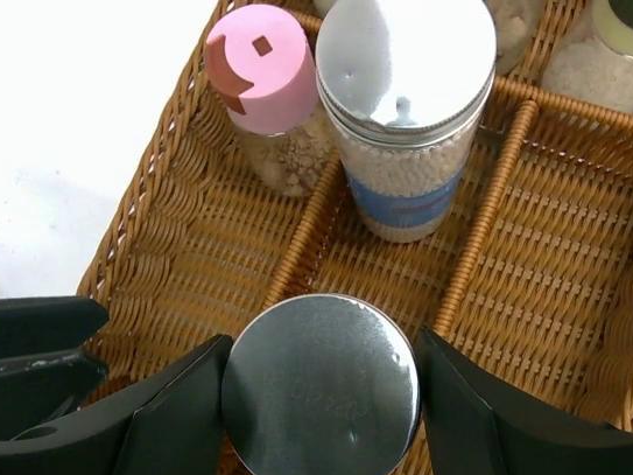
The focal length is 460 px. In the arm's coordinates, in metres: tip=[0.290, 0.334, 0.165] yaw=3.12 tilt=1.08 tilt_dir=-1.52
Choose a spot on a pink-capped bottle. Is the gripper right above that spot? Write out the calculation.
Pink-capped bottle: at (262, 70)
Spot straight below the gripper: (324, 343)
Gap right in the picture: about -0.031 m
Gap up in the picture: about 0.119 m
Picture right, in the arm's axes = (cos(yaw), sin(yaw)) = (cos(3.12), sin(3.12)) = (-1.000, 0.022)
Picture up, in the arm's axes = (-sin(yaw), cos(yaw)) = (-0.022, -1.000)
Move = gap right * picture right + gap up * picture up = -0.031 * (-1.000, 0.022) + 0.119 * (-0.022, -1.000) = (0.028, -0.120) m
Goal = tip + move = (0.290, 0.334) + (0.028, -0.120) = (0.318, 0.214) m
Length of the move = sqrt(0.028^2 + (-0.120)^2) = 0.123 m
Lined up (within 0.02 m)? 0.123 >= 0.02, so no
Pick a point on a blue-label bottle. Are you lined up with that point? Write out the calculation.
Blue-label bottle: at (407, 117)
Spot straight below the gripper: (324, 343)
Gap right in the picture: about 0.030 m
Gap up in the picture: about 0.068 m
Picture right, in the arm's axes = (cos(yaw), sin(yaw)) = (cos(3.12), sin(3.12)) = (-1.000, 0.022)
Picture up, in the arm's axes = (-sin(yaw), cos(yaw)) = (-0.022, -1.000)
Move = gap right * picture right + gap up * picture up = 0.030 * (-1.000, 0.022) + 0.068 * (-0.022, -1.000) = (-0.031, -0.067) m
Goal = tip + move = (0.290, 0.334) + (-0.031, -0.067) = (0.259, 0.267) m
Length of the move = sqrt((-0.031)^2 + (-0.067)^2) = 0.074 m
Lined up (within 0.02 m)? 0.074 >= 0.02, so no
